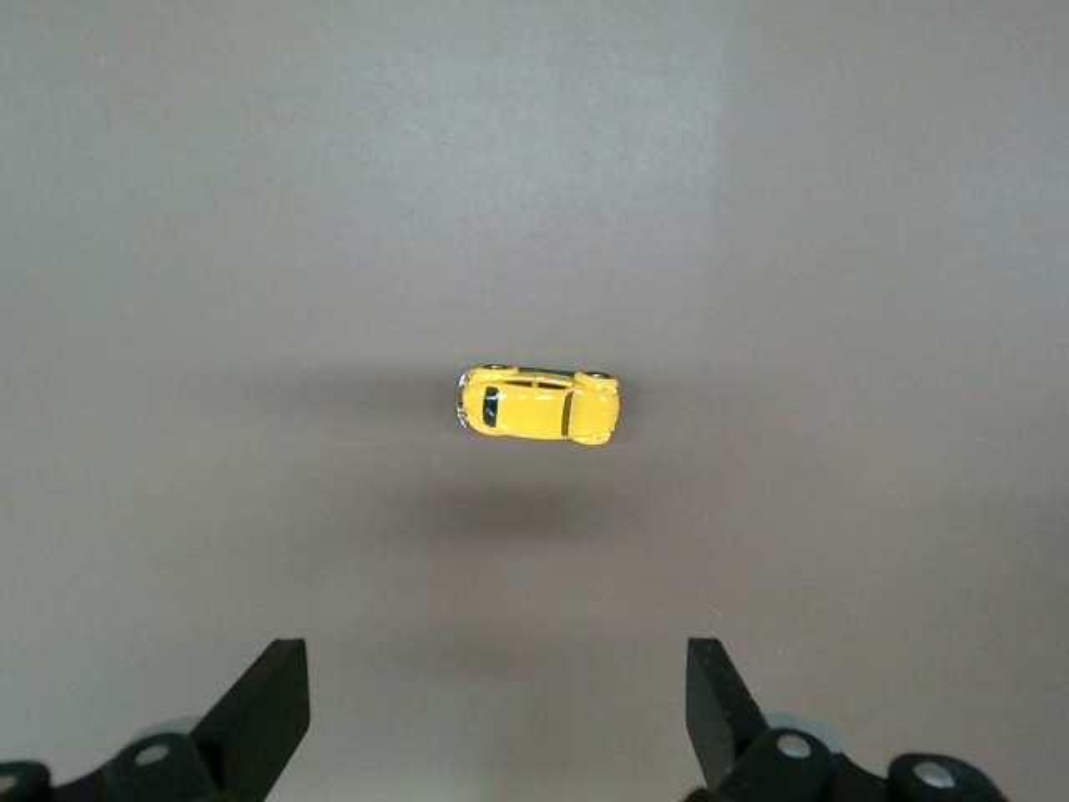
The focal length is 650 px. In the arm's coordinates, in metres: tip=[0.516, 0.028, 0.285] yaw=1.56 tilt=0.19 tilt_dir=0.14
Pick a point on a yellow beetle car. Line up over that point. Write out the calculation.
Yellow beetle car: pixel (503, 401)
Going straight down, the gripper lands at: (511, 396)
Error right in the image ≈ -0.005 m
Error up in the image ≈ -0.004 m
Image right, in the arm's axes = (cos(yaw), sin(yaw)) = (cos(1.56), sin(1.56)) = (0.011, 1.000)
Image up, in the arm's axes = (-sin(yaw), cos(yaw)) = (-1.000, 0.011)
Move = error right × image right + error up × image up = -0.005 × (0.011, 1.000) + (-0.004) × (-1.000, 0.011) = (0.004, -0.005) m
Target = tip + move = (0.516, 0.028) + (0.004, -0.005) = (0.520, 0.023) m
Distance to move = √(0.004² + (-0.005)²) = 0.006 m
Lined up to begin with (within 0.02 m)? 0.006 < 0.02, so yes
